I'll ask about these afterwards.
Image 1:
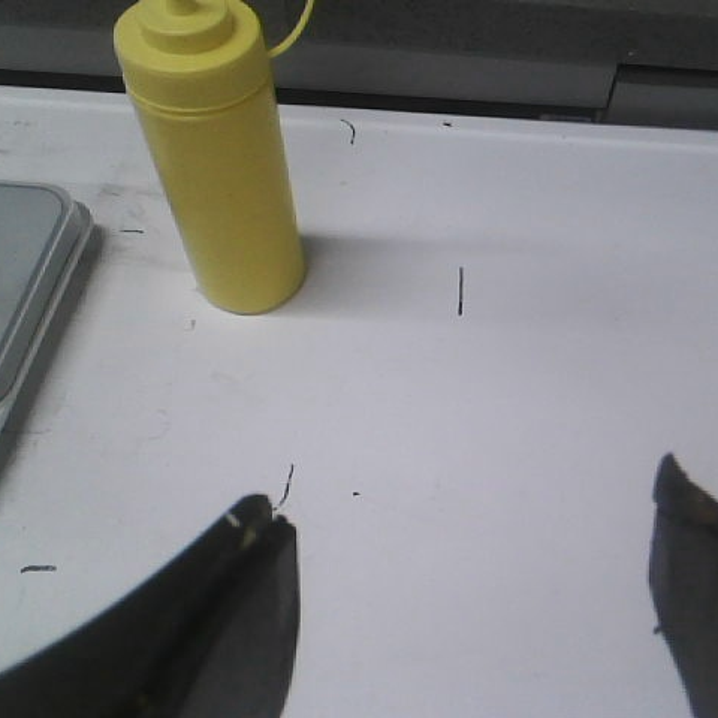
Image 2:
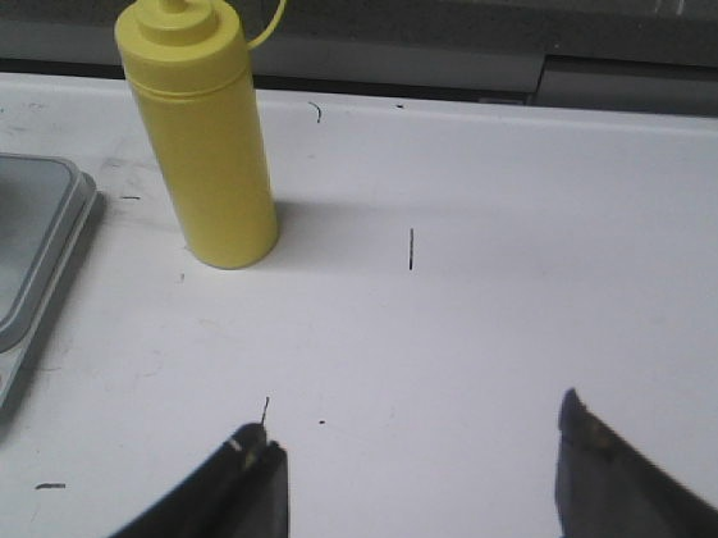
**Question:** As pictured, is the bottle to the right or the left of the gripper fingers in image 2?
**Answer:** left

